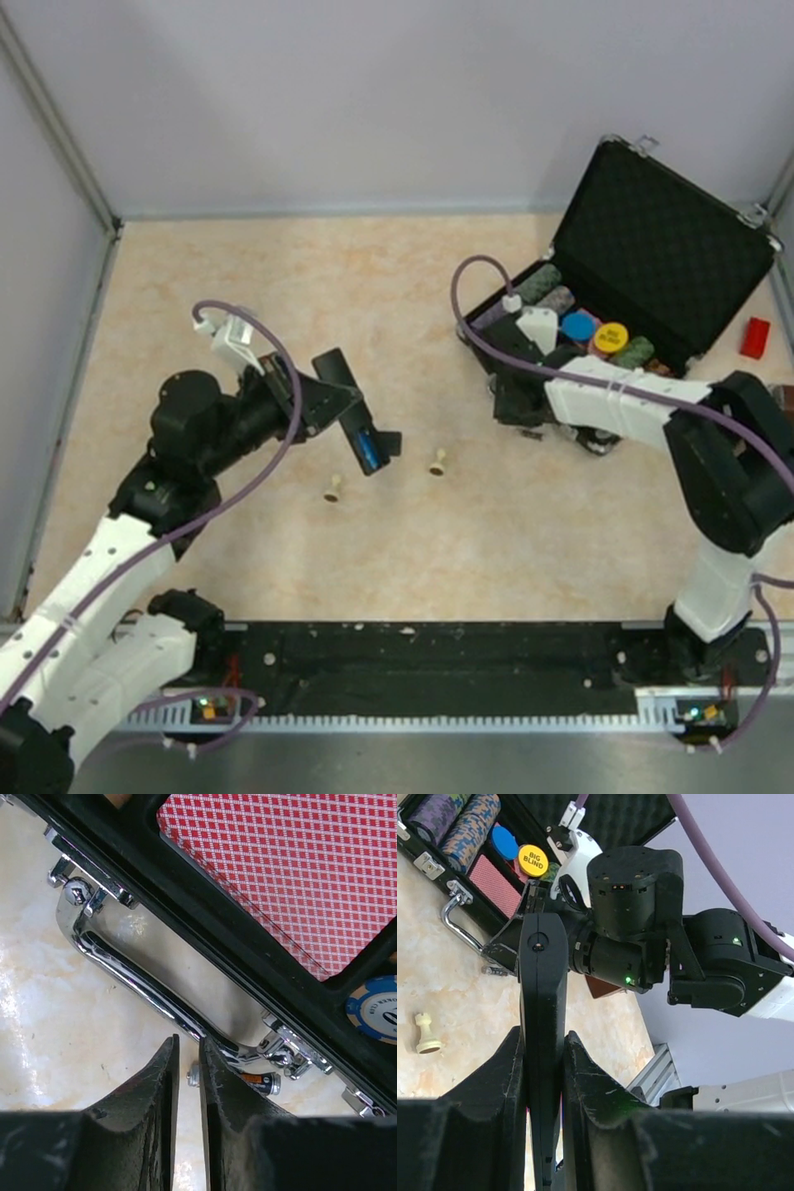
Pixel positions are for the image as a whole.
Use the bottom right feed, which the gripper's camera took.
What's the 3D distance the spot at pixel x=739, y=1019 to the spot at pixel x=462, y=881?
64.8 centimeters

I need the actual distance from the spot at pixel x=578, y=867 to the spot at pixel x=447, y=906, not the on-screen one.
16.1 centimeters

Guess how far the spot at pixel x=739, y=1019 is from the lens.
81.4 centimeters

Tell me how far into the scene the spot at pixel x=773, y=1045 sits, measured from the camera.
79.7 centimeters

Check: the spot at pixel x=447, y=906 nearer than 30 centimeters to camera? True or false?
false

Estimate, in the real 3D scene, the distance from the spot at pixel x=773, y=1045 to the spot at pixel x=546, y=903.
64.4 centimeters

